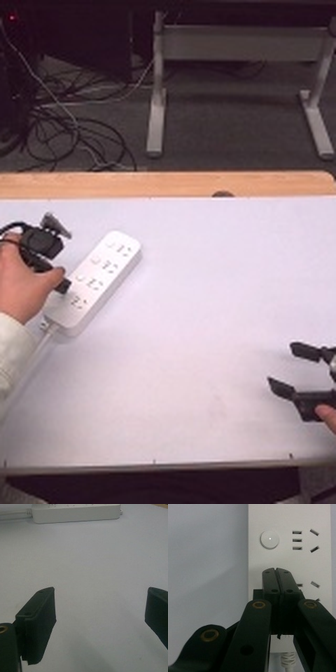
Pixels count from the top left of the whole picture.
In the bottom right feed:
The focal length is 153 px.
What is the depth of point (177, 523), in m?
0.145
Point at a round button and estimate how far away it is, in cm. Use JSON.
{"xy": [269, 539], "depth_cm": 12.0}
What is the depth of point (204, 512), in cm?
14.8
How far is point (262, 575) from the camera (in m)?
0.097
